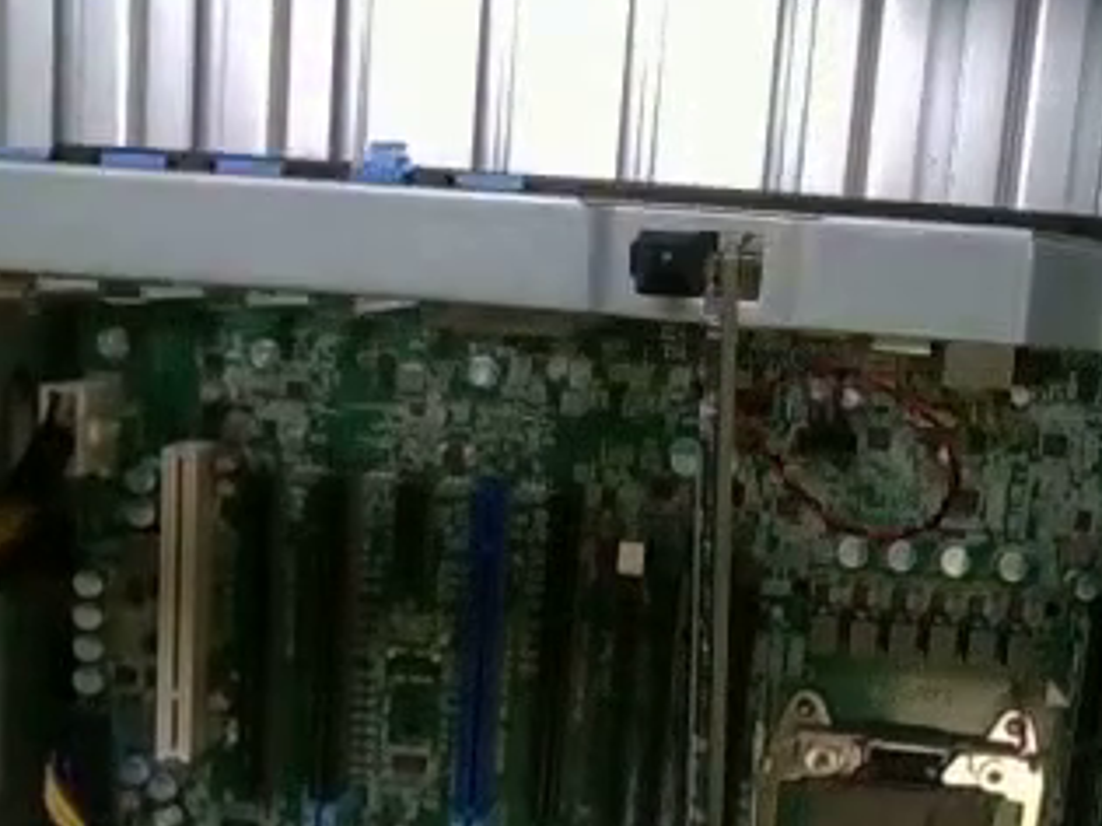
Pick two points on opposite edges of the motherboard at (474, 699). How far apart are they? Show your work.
Physical size ≈ 27.8 cm
Edge pixels: (78, 704), (1089, 692)
Size in the image = √((1089 - 78)² + (704 - 692)²) = 1011 px
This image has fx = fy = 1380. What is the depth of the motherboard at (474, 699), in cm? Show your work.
Distance = focal length · physical size / size in the image = 1380 · 27.8 / 1011 = 37.9 cm
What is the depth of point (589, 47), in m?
0.36
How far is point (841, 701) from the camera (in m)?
0.37
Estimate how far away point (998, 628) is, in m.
0.36
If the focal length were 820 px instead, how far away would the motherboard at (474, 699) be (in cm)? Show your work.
Distance = focal length · physical size / size in the image = 820 · 27.8 / 1011 = 22.5 cm
